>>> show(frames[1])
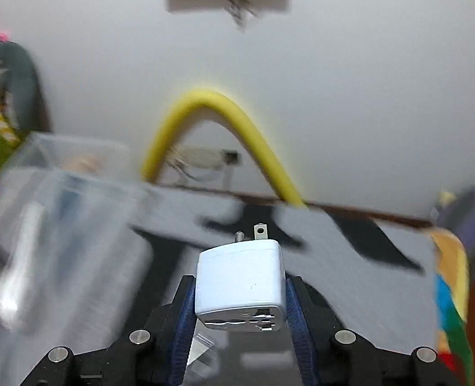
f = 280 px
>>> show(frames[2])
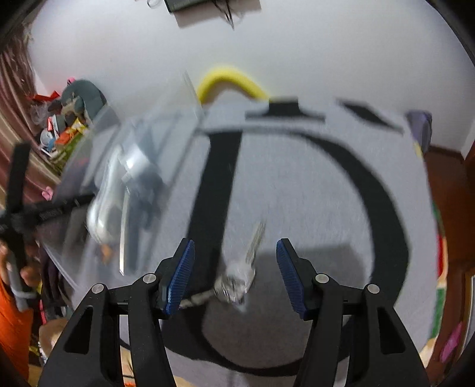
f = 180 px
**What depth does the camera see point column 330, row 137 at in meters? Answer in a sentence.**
Seen from the camera, point column 330, row 137 lies at a depth of 0.18 m.

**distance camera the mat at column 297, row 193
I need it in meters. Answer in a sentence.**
From where the picture was taken, the mat at column 297, row 193 is about 0.17 m away.

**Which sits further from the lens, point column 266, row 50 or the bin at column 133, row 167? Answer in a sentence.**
In terms of distance to the camera, between the bin at column 133, row 167 and point column 266, row 50 the larger belongs to point column 266, row 50.

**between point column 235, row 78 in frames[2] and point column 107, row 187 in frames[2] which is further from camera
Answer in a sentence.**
Depth comparison of point column 235, row 78 in frames[2] and point column 107, row 187 in frames[2]: the farther is point column 235, row 78 in frames[2].

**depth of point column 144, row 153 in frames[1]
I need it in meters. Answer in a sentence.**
The camera is separated from point column 144, row 153 in frames[1] by 1.26 m.

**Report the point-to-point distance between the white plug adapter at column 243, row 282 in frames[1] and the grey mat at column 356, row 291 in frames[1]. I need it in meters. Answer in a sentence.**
The vector from the white plug adapter at column 243, row 282 in frames[1] to the grey mat at column 356, row 291 in frames[1] has a length of 0.16 m.

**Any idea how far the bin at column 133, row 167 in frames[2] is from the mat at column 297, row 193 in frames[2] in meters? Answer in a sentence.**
The straight-line distance between the bin at column 133, row 167 in frames[2] and the mat at column 297, row 193 in frames[2] is 0.18 m.

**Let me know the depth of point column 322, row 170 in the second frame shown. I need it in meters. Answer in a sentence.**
From the lens, point column 322, row 170 in the second frame shown is about 0.17 m away.

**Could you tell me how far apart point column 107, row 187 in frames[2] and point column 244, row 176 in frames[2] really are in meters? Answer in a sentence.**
The distance from point column 107, row 187 in frames[2] to point column 244, row 176 in frames[2] is 0.17 m.

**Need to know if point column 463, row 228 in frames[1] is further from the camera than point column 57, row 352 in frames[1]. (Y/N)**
Y

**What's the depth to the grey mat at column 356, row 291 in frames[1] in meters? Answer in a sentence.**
The scene depth at the grey mat at column 356, row 291 in frames[1] is 0.22 m.

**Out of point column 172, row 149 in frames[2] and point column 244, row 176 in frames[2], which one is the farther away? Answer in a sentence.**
Between point column 172, row 149 in frames[2] and point column 244, row 176 in frames[2], the more distant from the lens is point column 172, row 149 in frames[2].

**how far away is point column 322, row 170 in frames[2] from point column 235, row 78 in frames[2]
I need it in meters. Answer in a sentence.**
The vector from point column 235, row 78 in frames[2] to point column 322, row 170 in frames[2] has a length of 0.90 m.

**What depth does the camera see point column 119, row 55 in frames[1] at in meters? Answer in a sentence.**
The photo places point column 119, row 55 in frames[1] at a depth of 0.96 m.

